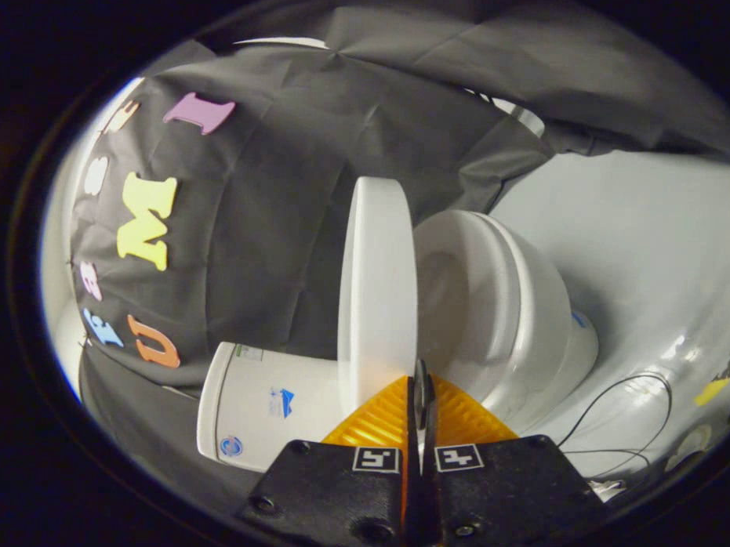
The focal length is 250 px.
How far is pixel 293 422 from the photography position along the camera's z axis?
39.8cm

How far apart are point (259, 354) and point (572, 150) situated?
46.10 inches

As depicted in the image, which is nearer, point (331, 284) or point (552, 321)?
point (552, 321)

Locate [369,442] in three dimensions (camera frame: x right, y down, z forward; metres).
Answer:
(-0.003, 0.075, 0.077)

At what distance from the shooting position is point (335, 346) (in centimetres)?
123.1

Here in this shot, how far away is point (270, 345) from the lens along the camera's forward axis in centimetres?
112.7

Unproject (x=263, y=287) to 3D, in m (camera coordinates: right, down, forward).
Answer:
(-0.441, 0.067, 1.019)

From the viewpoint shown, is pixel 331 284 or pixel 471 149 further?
pixel 331 284

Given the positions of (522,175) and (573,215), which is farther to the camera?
(522,175)

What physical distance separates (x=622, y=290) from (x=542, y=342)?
1.306ft

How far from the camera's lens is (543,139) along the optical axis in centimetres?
64.8

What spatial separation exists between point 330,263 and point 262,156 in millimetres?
587

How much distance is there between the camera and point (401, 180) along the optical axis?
36.52 inches

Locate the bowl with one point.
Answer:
(490,305)

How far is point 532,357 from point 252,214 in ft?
3.27

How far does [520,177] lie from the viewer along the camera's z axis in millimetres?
822

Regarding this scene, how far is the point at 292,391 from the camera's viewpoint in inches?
18.81

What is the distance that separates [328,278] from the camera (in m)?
1.08

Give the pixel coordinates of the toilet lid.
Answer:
(377, 282)

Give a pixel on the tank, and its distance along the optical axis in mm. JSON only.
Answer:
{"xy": [263, 403], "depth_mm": 417}
